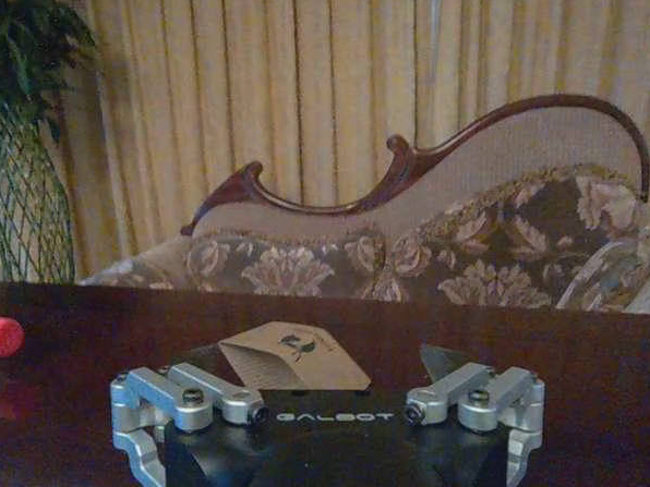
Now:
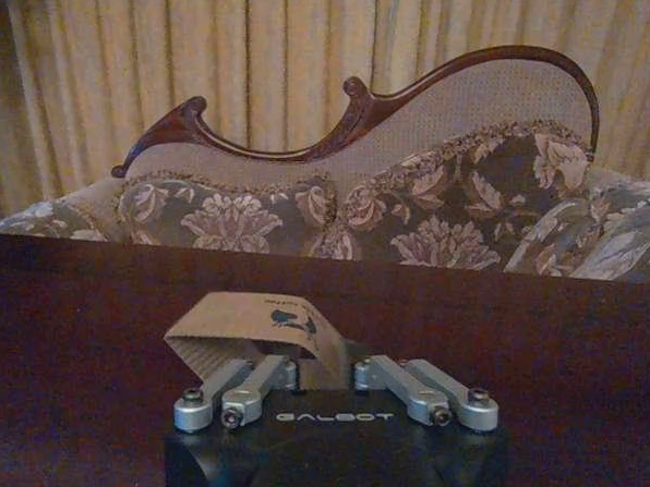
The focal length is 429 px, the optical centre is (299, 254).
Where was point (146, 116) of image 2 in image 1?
[210, 180]
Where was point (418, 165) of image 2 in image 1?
[461, 212]
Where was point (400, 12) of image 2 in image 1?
[439, 72]
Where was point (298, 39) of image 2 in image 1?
[345, 104]
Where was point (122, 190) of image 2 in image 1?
[190, 246]
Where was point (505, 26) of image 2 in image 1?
[544, 76]
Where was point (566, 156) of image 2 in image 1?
[611, 196]
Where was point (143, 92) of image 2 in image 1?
[208, 159]
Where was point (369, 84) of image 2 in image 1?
[412, 140]
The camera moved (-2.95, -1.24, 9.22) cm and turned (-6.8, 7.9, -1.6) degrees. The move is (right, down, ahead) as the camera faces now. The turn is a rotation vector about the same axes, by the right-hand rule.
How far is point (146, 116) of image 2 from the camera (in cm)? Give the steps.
Same point in image 1: (210, 180)
Lens distortion: small
Corrected for the turn = (210, 180) rotated by (6.8, -7.9, 1.6) degrees = (145, 119)
Parallax in y = 119 - 116 = 3 px, too small to triangulate
Depth ≈ 208.2 cm
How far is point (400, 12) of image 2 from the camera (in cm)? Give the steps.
Same point in image 1: (439, 72)
Lens distortion: small
Corrected for the turn = (439, 72) rotated by (6.8, -7.9, 1.6) degrees = (388, 20)
Parallax in x = 388 - 400 = -12 px
Pixels from centre = 388 - 299 = 89 px
Depth = (focal length * move right - pixels from centre * move ahead) / parallax = (429 * (-2.95) - 89 * 9.22) / (-12) = (-1265.55 - 820.58) / (-12) = -2086.13 / (-12) = 173.8 cm
